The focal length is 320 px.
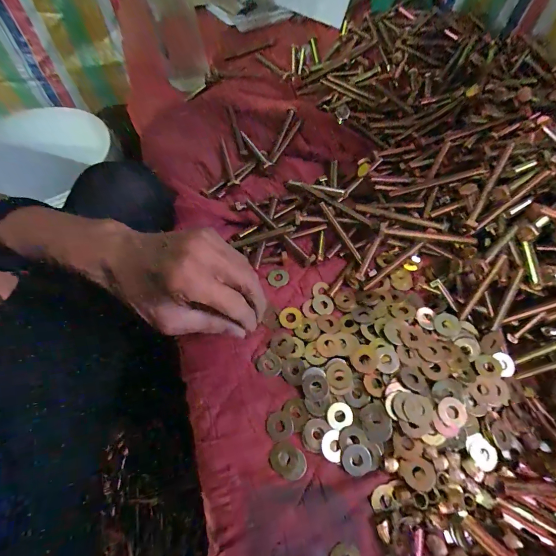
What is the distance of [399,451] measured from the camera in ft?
0.919

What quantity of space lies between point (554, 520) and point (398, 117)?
501 mm

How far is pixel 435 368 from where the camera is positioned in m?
0.310

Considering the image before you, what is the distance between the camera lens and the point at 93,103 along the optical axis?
0.959m

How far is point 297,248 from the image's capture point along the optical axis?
1.250ft

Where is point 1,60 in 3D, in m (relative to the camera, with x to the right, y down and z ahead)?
(-0.653, -0.514, 0.759)

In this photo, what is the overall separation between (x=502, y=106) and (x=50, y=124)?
3.149ft

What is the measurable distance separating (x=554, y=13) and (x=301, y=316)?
1.884 ft

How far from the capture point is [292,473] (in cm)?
27.8

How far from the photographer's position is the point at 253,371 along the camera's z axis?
12.75 inches

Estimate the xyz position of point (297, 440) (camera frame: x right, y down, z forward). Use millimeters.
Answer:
(18, 147, 291)

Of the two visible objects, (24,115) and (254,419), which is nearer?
(254,419)

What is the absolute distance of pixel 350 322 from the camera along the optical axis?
34.4cm

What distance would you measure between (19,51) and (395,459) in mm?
1087

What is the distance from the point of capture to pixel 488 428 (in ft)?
0.947

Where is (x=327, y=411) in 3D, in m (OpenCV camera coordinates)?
(0.046, 0.124, 0.299)

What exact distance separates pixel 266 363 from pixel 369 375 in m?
0.102

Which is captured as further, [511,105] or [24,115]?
[24,115]

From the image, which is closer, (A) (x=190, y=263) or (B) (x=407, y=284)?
(A) (x=190, y=263)

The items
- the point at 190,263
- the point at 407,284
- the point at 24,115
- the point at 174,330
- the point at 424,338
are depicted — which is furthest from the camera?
the point at 24,115

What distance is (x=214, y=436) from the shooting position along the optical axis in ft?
0.956

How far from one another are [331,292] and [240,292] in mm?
134

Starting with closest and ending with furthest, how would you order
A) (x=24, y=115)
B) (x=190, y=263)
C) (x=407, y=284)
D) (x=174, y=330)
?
(x=190, y=263) < (x=174, y=330) < (x=407, y=284) < (x=24, y=115)
